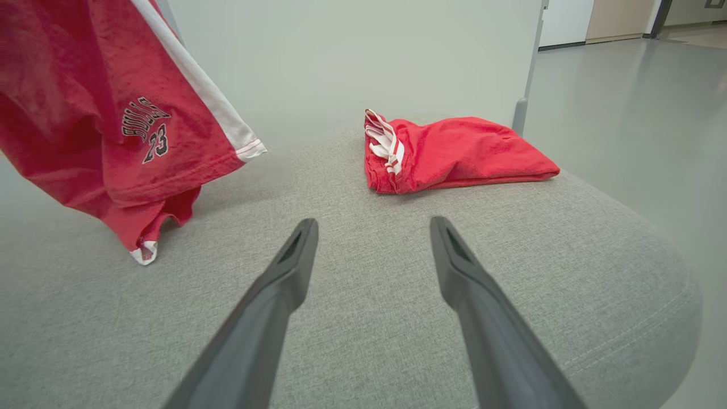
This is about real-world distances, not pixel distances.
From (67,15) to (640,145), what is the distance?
222.8cm

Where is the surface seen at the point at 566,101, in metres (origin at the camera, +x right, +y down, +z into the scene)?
(1.524, -0.772, 2.079)

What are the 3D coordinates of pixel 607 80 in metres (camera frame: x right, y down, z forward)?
(2.104, -1.075, 2.352)

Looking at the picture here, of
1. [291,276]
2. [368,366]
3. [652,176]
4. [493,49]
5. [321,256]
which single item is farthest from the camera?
[652,176]

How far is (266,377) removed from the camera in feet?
0.209

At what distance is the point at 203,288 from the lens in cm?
23.1

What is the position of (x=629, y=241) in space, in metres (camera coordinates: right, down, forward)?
(0.237, 0.033, 0.244)

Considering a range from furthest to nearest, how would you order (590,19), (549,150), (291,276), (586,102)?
(590,19), (586,102), (549,150), (291,276)

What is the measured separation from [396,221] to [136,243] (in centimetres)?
24.1

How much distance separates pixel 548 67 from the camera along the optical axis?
2.732m

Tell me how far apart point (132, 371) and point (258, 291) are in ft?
0.638

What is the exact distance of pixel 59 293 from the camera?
0.771 ft

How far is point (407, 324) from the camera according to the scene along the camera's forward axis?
0.199m

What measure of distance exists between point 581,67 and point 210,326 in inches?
142.34

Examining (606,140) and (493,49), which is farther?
(606,140)

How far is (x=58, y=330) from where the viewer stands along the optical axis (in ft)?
0.681

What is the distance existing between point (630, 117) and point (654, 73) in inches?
42.86

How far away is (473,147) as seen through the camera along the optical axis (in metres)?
0.321

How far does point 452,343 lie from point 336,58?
2.410 feet

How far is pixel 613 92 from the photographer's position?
2.130m

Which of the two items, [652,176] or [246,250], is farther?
[652,176]

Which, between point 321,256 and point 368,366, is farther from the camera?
point 321,256

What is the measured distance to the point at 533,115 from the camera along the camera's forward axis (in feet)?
6.336
